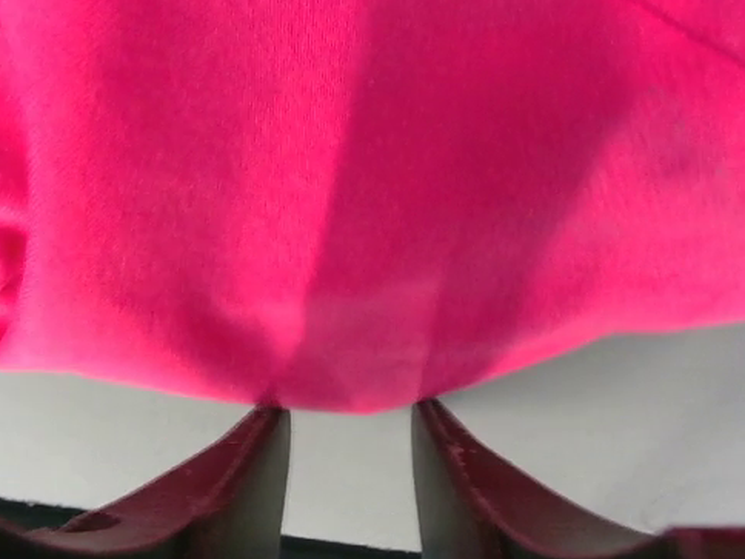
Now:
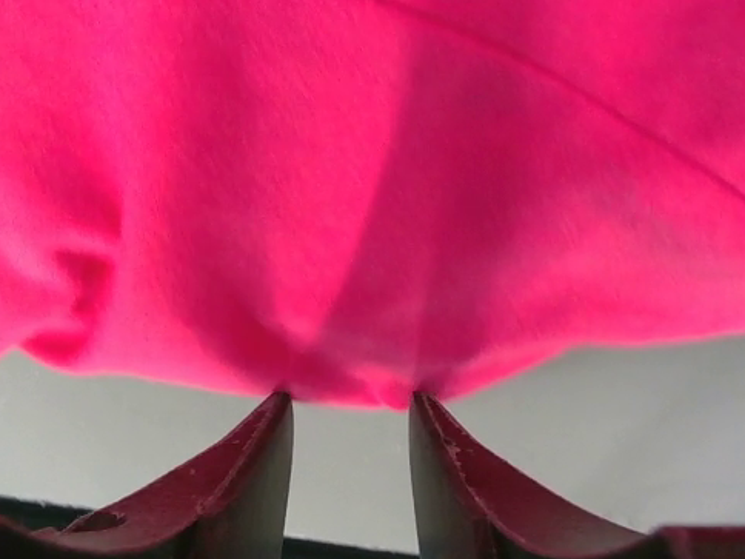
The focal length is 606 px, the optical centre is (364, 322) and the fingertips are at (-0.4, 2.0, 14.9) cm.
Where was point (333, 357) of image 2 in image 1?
[318, 347]
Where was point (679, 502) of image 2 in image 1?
[715, 504]
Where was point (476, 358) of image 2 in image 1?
[483, 349]
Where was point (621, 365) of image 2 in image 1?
[658, 352]
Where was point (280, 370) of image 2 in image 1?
[250, 366]
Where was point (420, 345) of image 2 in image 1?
[418, 340]
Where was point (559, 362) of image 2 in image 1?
[585, 349]
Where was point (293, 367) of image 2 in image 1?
[267, 362]
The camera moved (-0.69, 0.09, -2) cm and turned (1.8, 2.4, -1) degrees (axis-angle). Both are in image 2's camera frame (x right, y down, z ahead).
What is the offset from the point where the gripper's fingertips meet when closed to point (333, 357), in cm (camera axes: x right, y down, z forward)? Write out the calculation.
Same point in image 1: (318, 347)
Lens distortion: small
With the camera's turn undone = (318, 347) rotated by (-1.8, -2.4, 1) degrees = (292, 365)
Shift in x = 292 - 333 = -41 px
Pixels from centre = 292 - 364 = -72 px
Depth = (focal length * move right - pixels from centre * move ahead) / shift = (606 * (-0.69) - (-72) * (-2)) / (-41) = (-418.14 - 144) / (-41) = -562.14 / (-41) = 13.7 cm
Right of the camera = (x - centre x) * depth / focal length = (333 - 364) * 13.7 / 606 = -0.7 cm
Down from the camera = (y - centre y) * depth / focal length = (357 - 322) * 13.7 / 606 = 0.8 cm
Offset = (right, down, depth) - fingertips = (-0.7, 0.8, 13.7) - (-0.4, 2.0, 14.9) = (-0.3, -1.2, -1.2) cm
Between the fingers? maybe
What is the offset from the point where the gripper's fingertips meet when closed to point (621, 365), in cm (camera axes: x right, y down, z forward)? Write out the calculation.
Same point in image 1: (658, 352)
Lens distortion: small
With the camera's turn undone = (658, 352) rotated by (-1.8, -2.4, 1) degrees = (627, 375)
Shift in y = 375 - 365 = 10 px
Pixels from centre = 375 - 322 = 53 px
Depth = (focal length * move down - pixels from centre * move ahead) / shift = (606 * 0.09 - 53 * (-2)) / 10 = (54.54 - (-106)) / 10 = 160.54 / 10 = 16.1 cm
Right of the camera = (x - centre x) * depth / focal length = (621 - 364) * 16.1 / 606 = 6.8 cm
Down from the camera = (y - centre y) * depth / focal length = (365 - 322) * 16.1 / 606 = 1.1 cm
Offset = (right, down, depth) - fingertips = (6.8, 1.1, 16.1) - (-0.4, 2.0, 14.9) = (7.2, -0.9, 1.2) cm
Between the fingers? no
